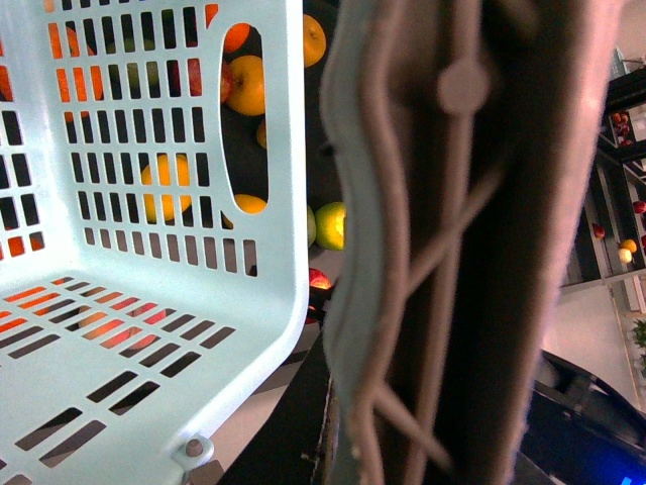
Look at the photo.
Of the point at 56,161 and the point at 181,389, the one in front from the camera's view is the point at 181,389.
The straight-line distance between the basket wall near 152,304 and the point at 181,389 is 9.3 centimeters.
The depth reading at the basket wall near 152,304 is 27.0 centimeters.
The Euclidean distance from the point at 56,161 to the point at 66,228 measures 5.1 centimeters.
